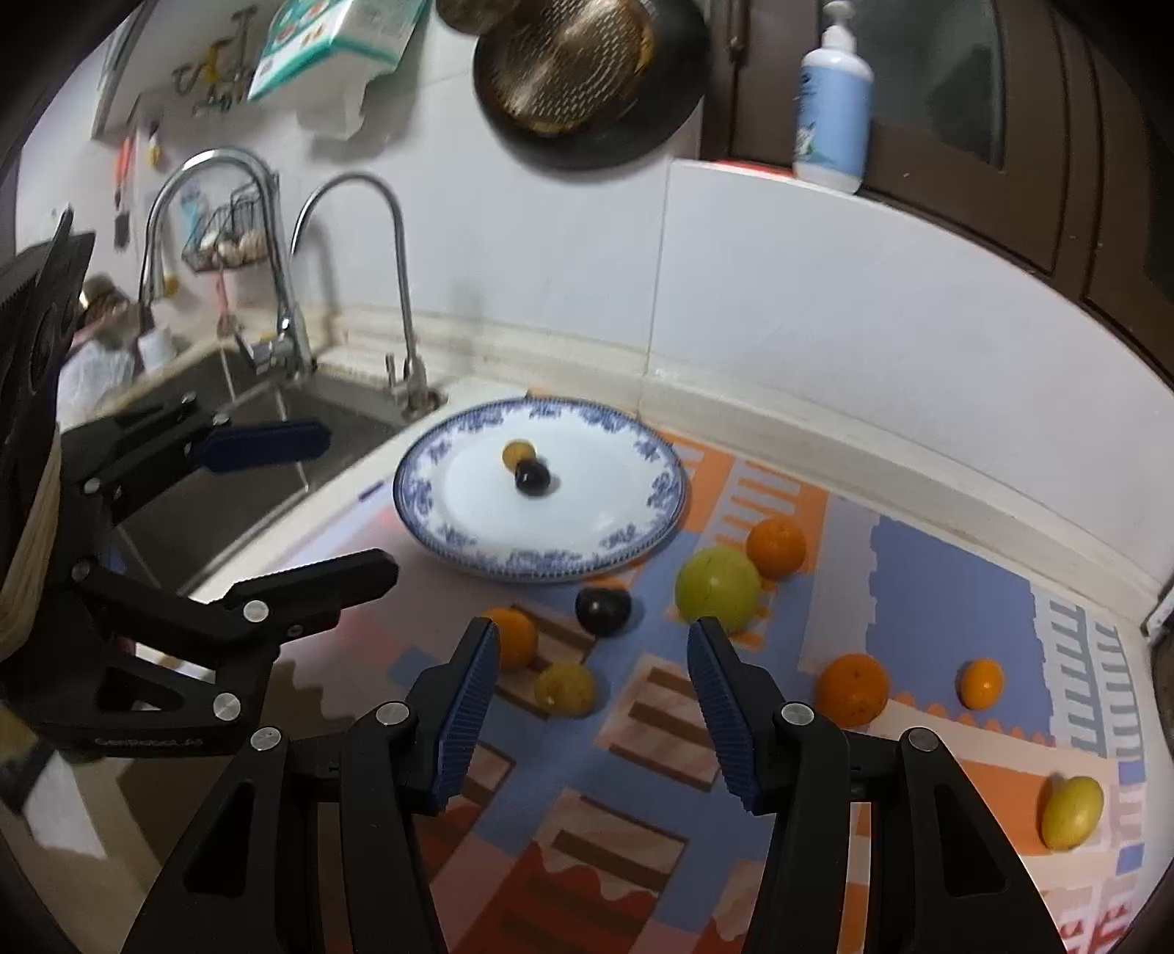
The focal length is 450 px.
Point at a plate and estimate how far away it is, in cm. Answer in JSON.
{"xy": [613, 501], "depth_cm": 32.2}
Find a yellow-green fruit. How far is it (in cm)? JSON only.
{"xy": [719, 584], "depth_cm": 22.5}
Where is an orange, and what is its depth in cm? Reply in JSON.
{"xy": [853, 687], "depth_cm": 18.4}
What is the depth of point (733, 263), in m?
0.317
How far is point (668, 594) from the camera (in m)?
0.265
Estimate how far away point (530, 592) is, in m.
0.261
